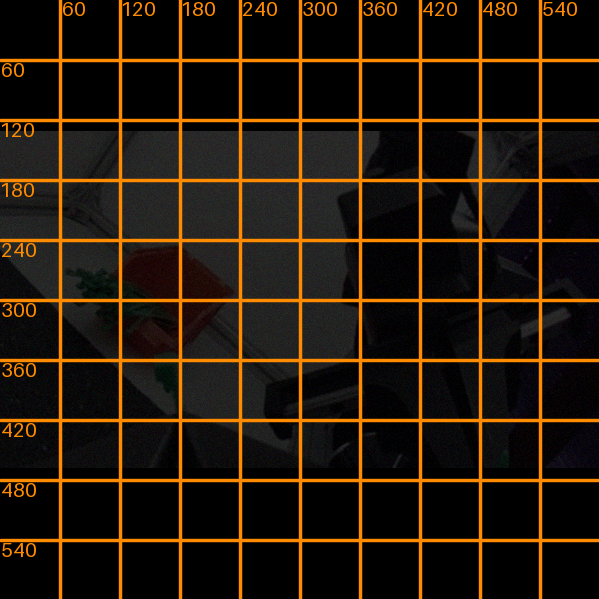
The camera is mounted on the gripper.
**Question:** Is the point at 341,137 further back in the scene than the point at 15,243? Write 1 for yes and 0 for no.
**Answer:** 1

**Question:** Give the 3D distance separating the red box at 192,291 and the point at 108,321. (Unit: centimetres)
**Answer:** My estimate is 26.8 cm.

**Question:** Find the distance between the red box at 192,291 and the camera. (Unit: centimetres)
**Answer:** It's 73.5 cm away.

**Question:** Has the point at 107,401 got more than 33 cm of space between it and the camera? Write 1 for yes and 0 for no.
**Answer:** 1

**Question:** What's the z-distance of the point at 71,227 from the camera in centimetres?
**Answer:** The depth is 76.2 cm.

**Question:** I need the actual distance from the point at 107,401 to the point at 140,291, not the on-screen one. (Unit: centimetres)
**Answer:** Best guess: 24.2 cm.

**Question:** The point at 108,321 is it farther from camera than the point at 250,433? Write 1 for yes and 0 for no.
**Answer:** 0

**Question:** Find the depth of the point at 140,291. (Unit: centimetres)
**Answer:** Depth: 61.7 cm.

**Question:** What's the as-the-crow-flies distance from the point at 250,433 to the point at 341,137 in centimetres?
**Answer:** About 60.6 cm.

